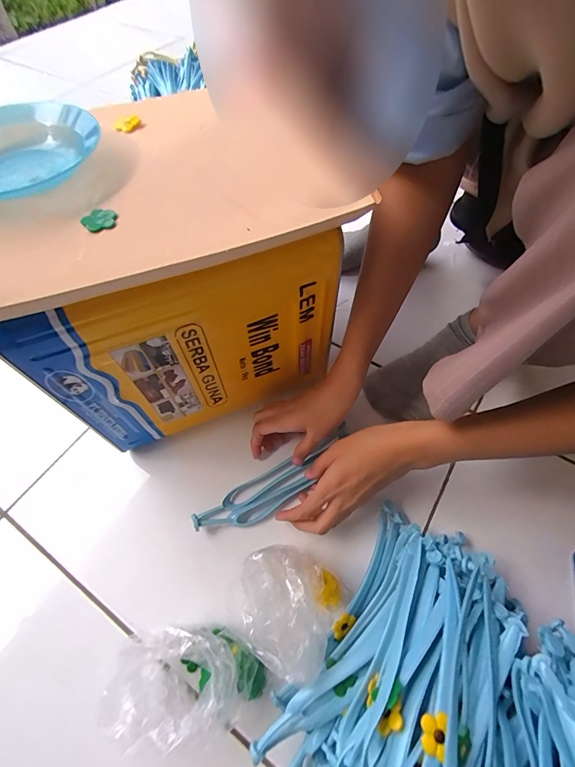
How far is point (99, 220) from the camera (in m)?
0.246
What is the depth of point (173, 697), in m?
0.260
